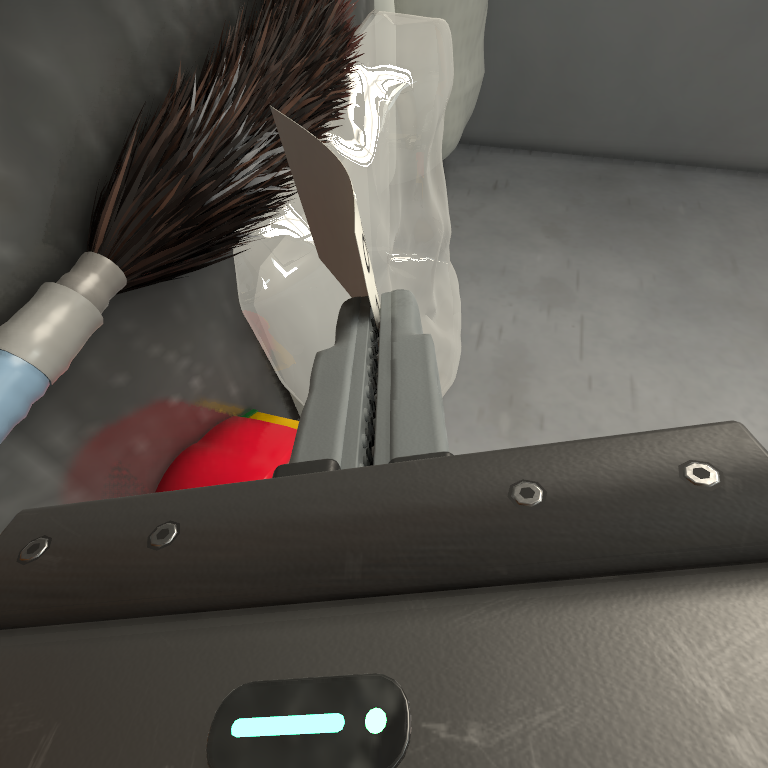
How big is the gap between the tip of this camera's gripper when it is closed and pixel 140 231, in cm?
14.6

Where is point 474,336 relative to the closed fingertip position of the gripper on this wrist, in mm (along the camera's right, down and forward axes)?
(132, -48, 519)

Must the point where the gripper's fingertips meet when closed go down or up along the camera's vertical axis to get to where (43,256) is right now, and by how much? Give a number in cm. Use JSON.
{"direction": "up", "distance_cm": 3.6}

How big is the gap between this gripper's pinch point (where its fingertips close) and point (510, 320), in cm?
57.5

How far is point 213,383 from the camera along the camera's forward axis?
358mm

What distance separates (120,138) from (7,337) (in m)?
0.118

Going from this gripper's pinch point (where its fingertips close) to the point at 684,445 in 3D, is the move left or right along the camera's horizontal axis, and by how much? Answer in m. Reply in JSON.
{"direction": "right", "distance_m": 0.040}

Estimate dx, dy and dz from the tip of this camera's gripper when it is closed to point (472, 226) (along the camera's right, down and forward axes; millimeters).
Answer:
(163, -268, 696)

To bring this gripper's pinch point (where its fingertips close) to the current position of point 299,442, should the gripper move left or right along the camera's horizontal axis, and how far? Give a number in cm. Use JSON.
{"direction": "left", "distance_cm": 1.7}

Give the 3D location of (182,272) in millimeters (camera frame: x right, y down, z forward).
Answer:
(-113, -62, 258)

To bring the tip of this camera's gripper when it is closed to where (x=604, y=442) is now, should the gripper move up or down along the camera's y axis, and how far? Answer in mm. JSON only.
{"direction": "down", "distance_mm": 29}

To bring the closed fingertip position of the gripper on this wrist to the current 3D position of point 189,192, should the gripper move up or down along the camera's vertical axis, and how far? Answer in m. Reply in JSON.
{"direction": "up", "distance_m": 0.077}

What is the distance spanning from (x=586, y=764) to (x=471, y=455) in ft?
0.117

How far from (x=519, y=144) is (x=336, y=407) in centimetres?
111.4

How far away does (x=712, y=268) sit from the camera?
2.470ft

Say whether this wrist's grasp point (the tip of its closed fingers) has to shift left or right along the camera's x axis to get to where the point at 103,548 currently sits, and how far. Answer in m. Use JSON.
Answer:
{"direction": "left", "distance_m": 0.039}

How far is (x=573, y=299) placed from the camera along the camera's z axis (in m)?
0.715

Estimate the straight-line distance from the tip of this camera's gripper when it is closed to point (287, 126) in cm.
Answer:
10.0

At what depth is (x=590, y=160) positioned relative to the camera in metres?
0.992

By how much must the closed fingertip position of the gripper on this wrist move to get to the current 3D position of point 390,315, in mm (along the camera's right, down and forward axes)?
(2, 1, -19)
